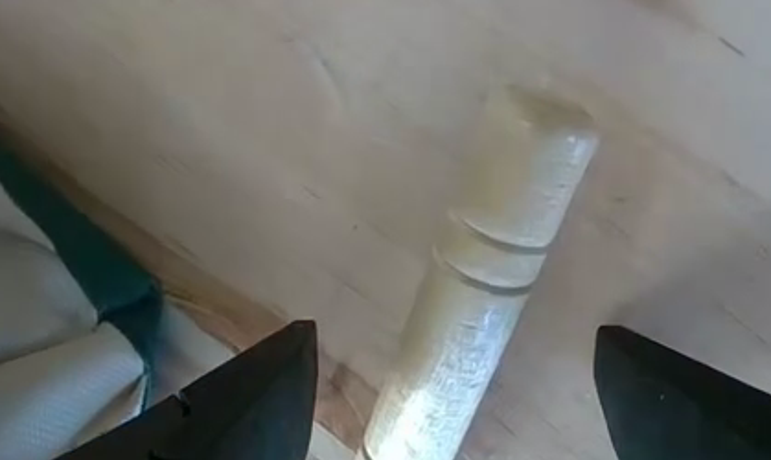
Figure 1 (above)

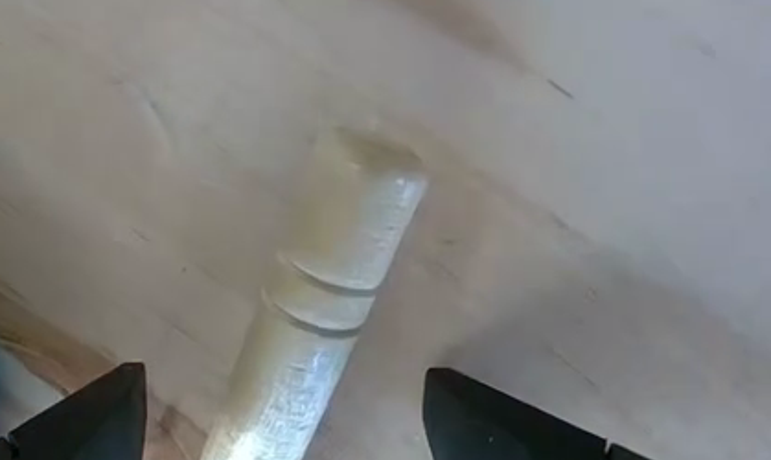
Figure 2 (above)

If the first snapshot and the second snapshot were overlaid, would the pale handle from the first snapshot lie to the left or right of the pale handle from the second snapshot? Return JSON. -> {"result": "right"}
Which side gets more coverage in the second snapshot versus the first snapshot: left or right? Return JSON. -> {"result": "right"}
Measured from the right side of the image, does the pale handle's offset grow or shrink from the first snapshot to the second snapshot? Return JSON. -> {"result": "grow"}
